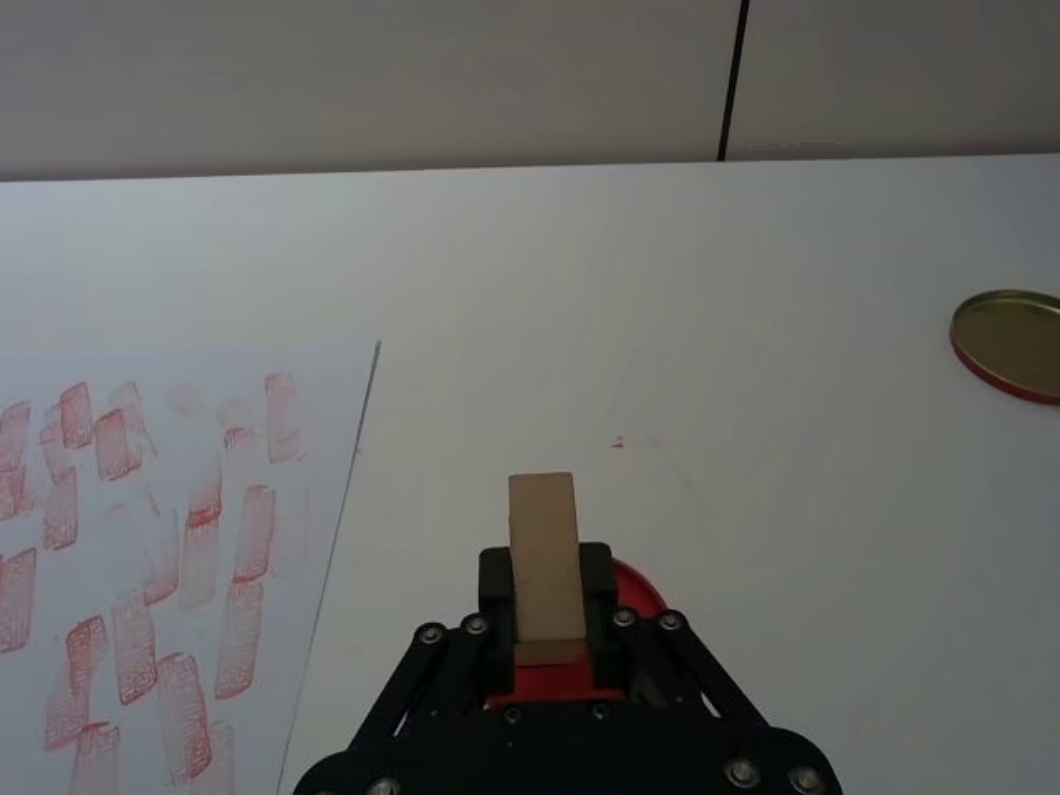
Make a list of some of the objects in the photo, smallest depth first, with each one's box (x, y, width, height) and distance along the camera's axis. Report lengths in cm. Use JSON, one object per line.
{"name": "white paper sheet", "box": [0, 344, 376, 451], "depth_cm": 25.0}
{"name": "round metal lid", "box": [951, 290, 109, 114], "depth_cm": 27.2}

